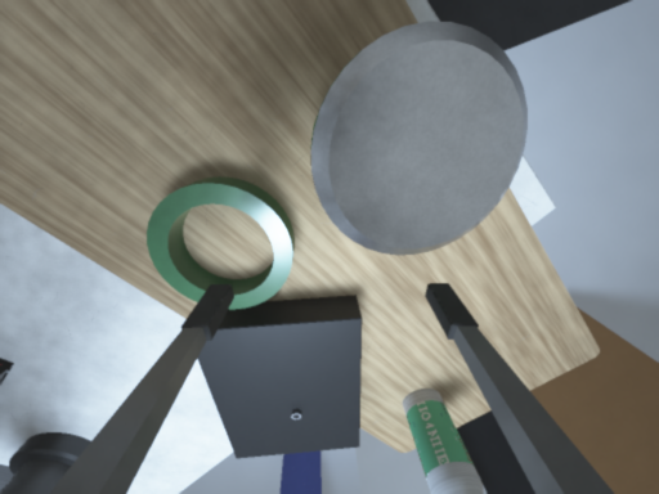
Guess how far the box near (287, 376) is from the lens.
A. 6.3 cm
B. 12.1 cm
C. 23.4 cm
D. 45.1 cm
C.
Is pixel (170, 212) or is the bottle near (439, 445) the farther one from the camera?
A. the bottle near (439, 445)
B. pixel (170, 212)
A.
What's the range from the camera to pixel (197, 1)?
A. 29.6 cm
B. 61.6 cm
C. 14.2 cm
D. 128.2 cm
C.
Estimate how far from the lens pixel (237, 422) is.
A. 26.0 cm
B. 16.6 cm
A.
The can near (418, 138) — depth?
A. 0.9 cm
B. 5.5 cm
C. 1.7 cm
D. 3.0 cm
B.
